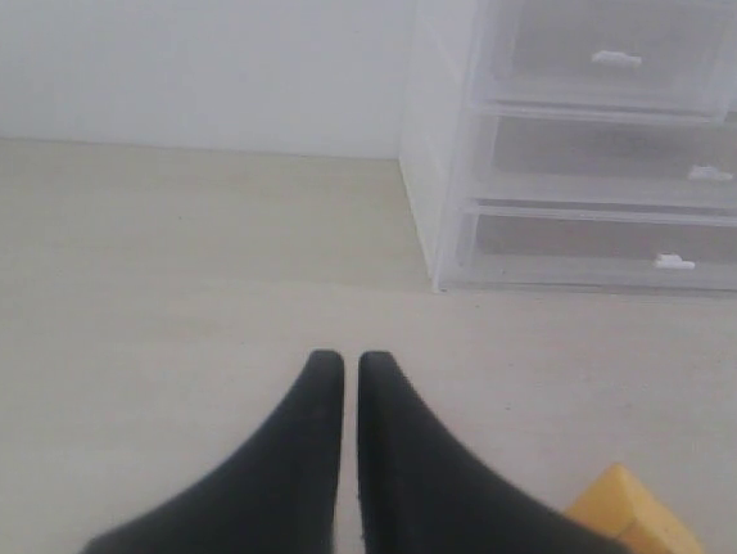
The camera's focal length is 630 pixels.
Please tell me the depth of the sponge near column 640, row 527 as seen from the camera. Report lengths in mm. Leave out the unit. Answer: 281
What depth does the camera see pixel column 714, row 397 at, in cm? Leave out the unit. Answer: 42.3
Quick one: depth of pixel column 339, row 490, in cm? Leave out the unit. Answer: 33.6
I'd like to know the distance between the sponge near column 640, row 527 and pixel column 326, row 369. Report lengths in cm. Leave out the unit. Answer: 23.2
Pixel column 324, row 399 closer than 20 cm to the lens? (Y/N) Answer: Y
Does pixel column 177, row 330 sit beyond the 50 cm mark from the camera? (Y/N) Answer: N
